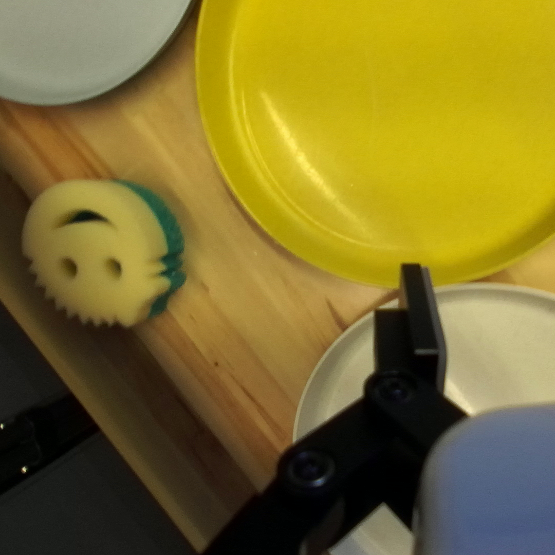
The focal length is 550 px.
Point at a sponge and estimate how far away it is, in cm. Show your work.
Location: (102, 236)
Edge pixels: (23, 251), (181, 253)
Apparent size = sqrt((181 - 23)**2 + (253 - 251)**2) = 158 px
True size ~ 10.4 cm
Distance from the camera = focal length * true size / apparent size = 550 * 10.4 / 158 = 36.2 cm
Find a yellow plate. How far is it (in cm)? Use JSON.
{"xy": [421, 120], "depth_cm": 32.7}
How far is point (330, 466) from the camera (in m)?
0.093
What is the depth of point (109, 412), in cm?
43.1
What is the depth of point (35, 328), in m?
0.432
